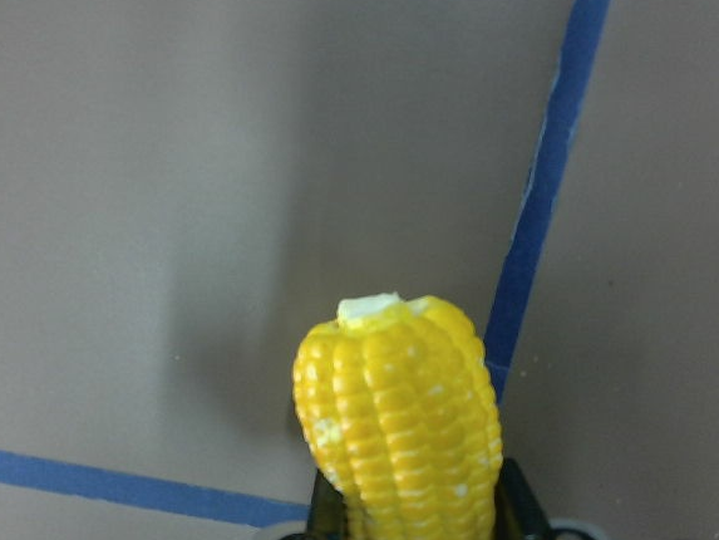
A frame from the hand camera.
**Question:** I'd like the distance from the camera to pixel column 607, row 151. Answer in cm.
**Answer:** 17.0 cm

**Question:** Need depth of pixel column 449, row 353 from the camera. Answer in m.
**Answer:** 0.129 m

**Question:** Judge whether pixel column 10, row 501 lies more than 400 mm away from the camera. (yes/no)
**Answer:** No

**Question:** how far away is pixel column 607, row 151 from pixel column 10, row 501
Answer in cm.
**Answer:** 20.7 cm

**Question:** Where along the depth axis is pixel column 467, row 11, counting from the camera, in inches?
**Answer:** 6.4 in

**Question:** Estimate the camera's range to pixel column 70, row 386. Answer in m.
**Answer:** 0.172 m

